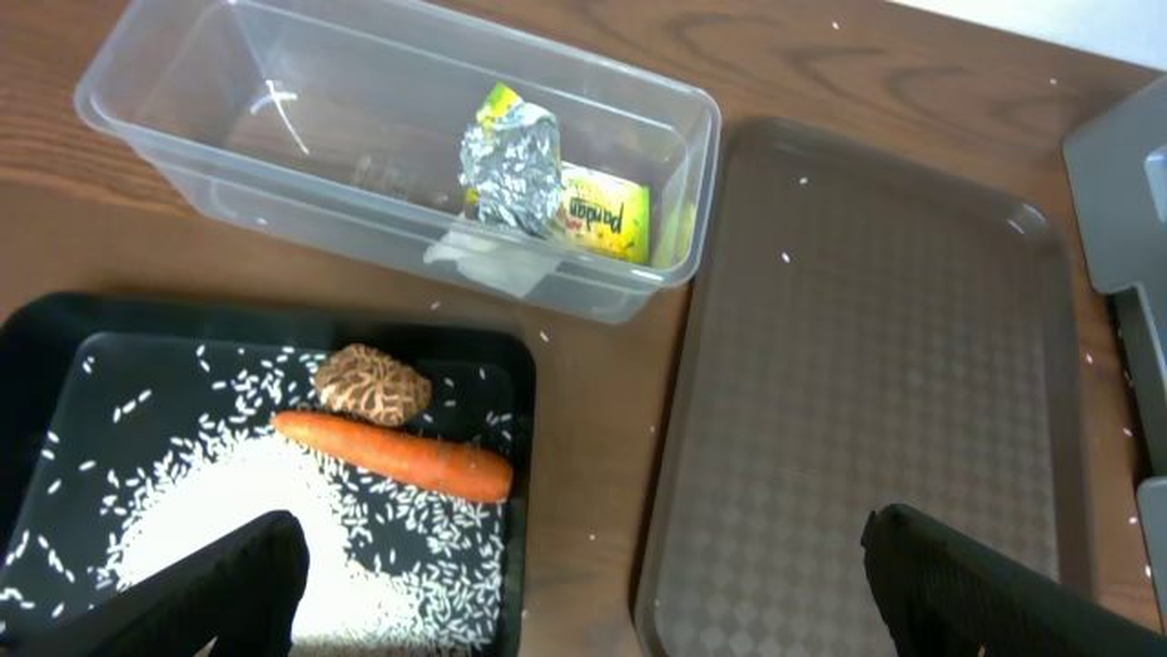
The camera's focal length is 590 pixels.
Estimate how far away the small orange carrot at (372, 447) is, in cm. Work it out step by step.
Actual size ≈ 13.7 cm
Opposite edges: (274, 422), (509, 483)
Size in the image = √((509 - 274)² + (483 - 422)²) = 243 px
Distance = focal length × actual size / size in the image = 590 × 13.7 / 243 = 33.3 cm
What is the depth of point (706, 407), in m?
0.389
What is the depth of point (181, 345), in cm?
34.4
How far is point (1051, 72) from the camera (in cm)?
57.1
